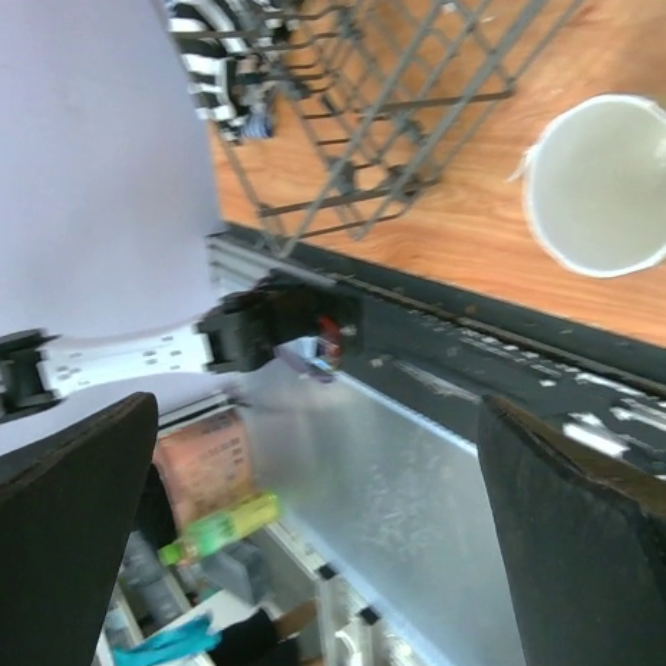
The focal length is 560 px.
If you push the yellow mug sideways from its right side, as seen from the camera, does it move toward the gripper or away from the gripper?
Toward the gripper.
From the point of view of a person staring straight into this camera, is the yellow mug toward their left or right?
Left.
